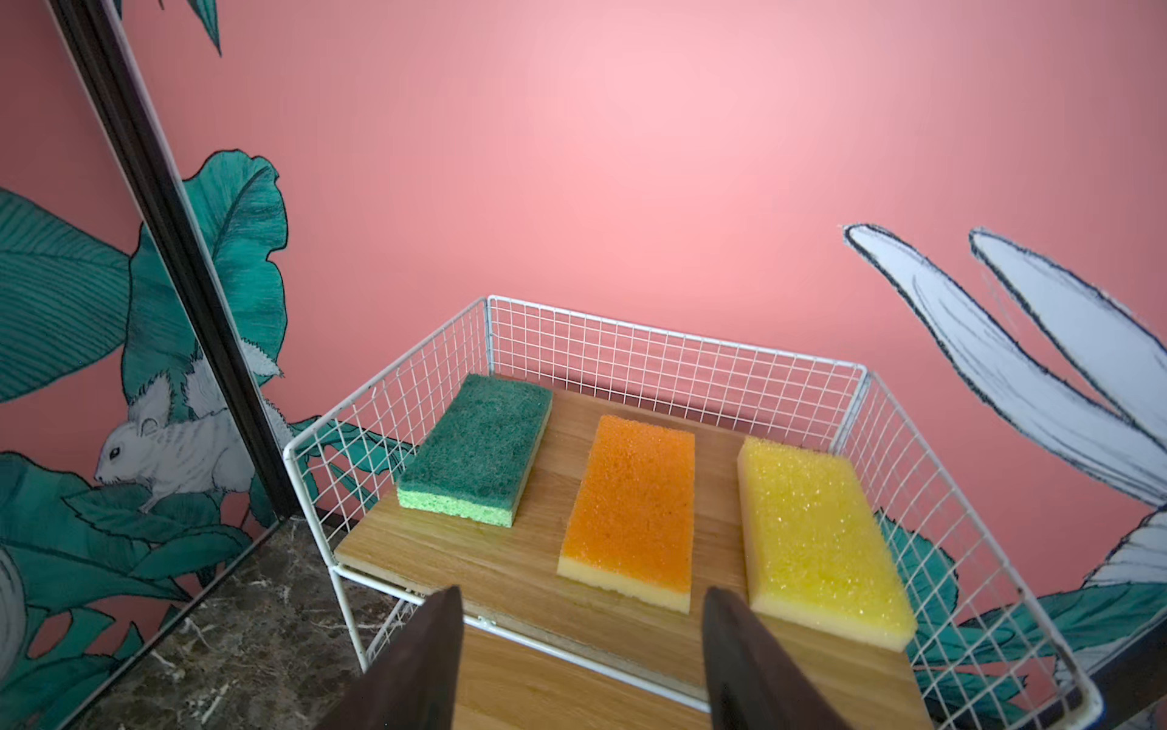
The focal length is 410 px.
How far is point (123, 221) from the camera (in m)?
0.49
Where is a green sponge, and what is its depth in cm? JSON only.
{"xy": [464, 477], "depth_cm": 24.1}
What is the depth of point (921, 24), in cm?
30.1
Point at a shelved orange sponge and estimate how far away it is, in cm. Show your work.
Location: (626, 551)
Edge pixels: (577, 495), (693, 524)
Apparent size = √((693 − 577)² + (524 − 495)²) = 120 px
Actual size ≈ 6.6 cm
Depth = focal length × actual size / apparent size = 410 × 6.6 / 120 = 22.6 cm
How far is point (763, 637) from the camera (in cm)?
7.5
